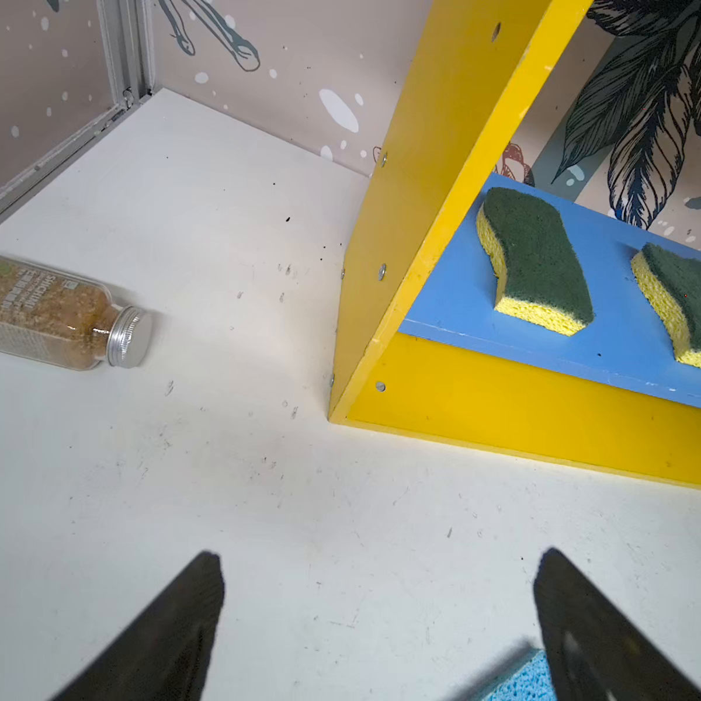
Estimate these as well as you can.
**To carry the green-topped sponge located at (540, 290) over to the bottle located at (6, 305), should the arm head toward the left side of the frame?**
Yes.

**Imagine looking back at the camera from the far side of the scene. Would the green-topped sponge located at (540, 290) be on your left or right compared to the bottle located at (6, 305)?**
Left.

**Would nudging the camera rightward bring the blue board located at (618, 351) closer to the middle of the view?**
Yes.

